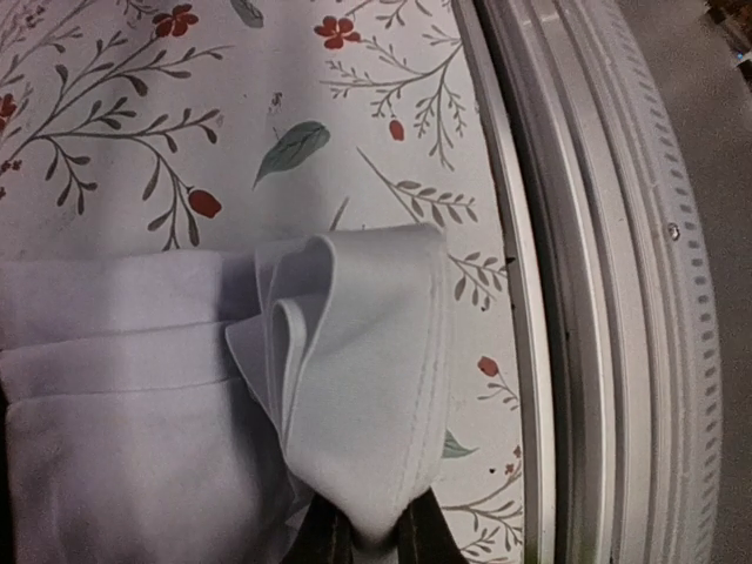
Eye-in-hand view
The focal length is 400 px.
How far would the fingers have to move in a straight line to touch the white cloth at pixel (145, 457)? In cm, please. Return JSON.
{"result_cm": 5.8}

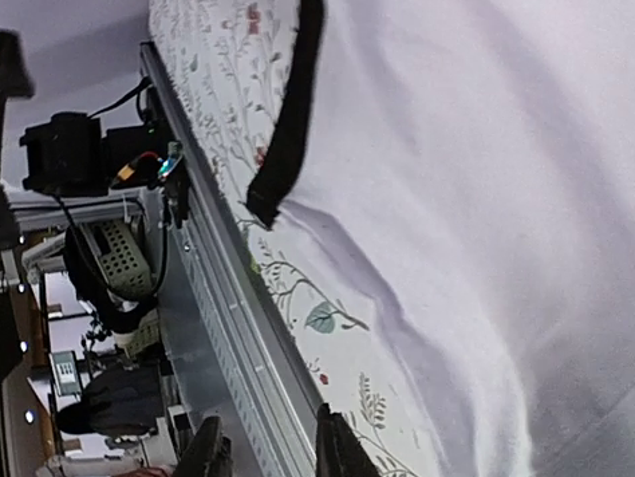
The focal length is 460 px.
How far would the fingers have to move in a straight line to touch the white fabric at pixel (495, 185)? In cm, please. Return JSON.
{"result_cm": 8.0}

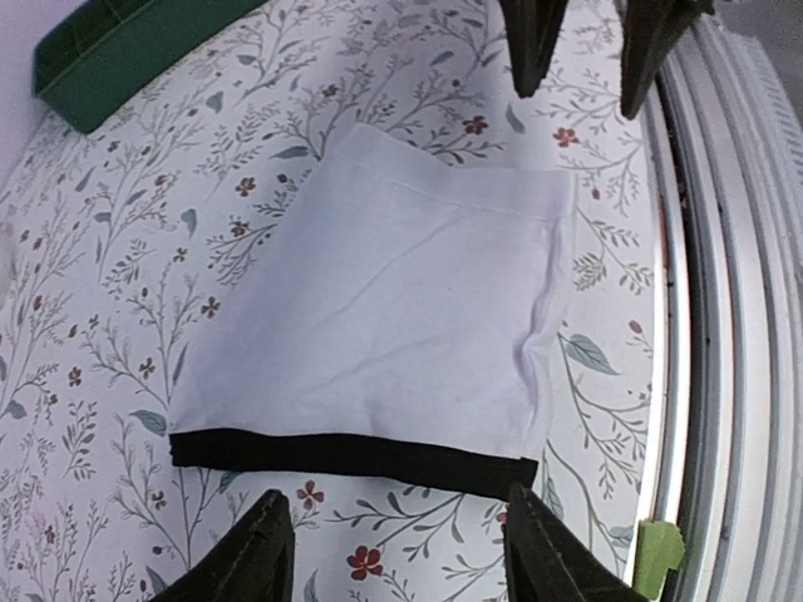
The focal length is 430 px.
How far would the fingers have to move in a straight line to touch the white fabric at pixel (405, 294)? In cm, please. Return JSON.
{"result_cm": 14.7}

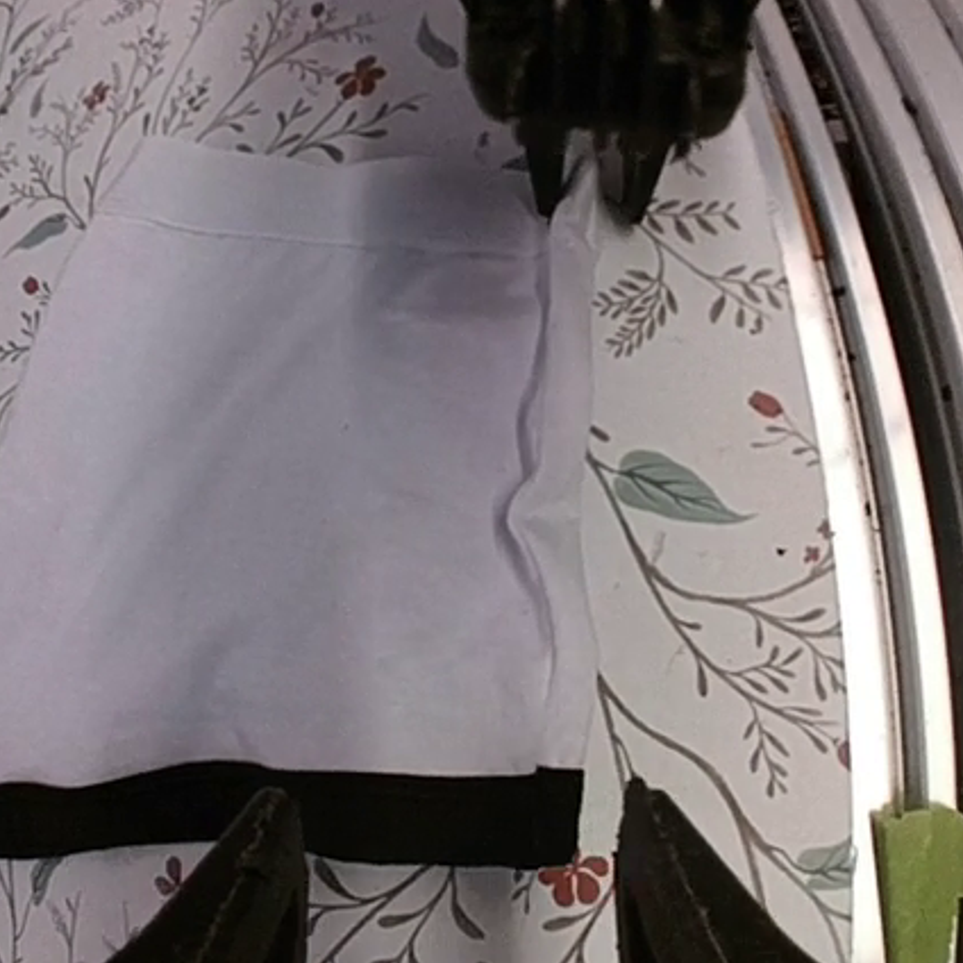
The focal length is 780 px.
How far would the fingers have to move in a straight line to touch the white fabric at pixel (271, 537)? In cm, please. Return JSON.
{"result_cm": 11.2}

